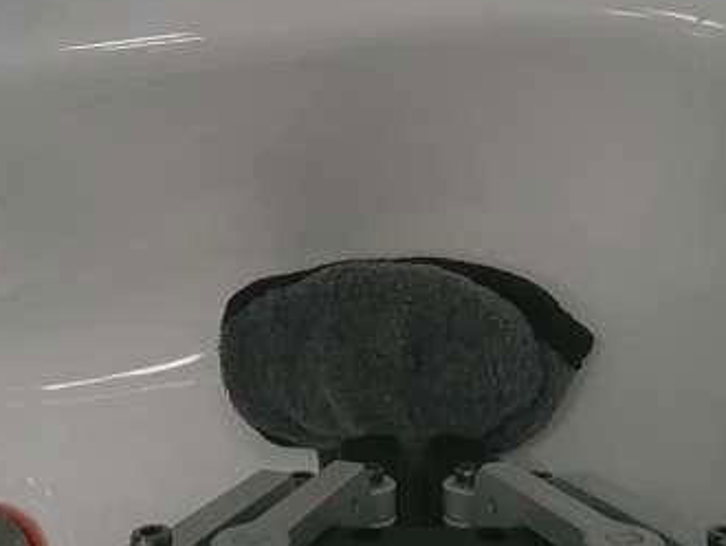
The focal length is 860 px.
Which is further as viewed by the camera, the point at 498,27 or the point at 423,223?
the point at 423,223

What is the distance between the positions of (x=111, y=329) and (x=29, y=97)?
0.09m

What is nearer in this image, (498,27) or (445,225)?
(498,27)

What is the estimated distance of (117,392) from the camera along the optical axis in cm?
28.1

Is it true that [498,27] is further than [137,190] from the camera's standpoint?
No

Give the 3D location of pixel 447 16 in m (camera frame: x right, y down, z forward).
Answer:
(0.019, -0.059, 0.195)

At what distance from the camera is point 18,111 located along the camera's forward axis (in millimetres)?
210

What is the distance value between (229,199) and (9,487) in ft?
0.43

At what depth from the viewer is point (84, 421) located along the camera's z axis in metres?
0.28

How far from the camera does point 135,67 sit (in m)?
0.20

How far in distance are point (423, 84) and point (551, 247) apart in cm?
5.8

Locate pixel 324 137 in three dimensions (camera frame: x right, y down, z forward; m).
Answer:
(-0.010, -0.034, 0.214)

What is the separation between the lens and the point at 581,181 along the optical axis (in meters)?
0.21

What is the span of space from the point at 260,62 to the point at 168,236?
0.07 metres

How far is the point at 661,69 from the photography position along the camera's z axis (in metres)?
0.18

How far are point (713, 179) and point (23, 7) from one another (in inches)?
6.81

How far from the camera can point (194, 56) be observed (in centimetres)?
20.1

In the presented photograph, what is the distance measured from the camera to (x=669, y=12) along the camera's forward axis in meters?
0.18

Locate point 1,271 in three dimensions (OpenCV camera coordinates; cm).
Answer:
(-11.0, 0.0, 25.7)

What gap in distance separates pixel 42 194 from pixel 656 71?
158 mm

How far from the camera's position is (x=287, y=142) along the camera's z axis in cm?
21.6
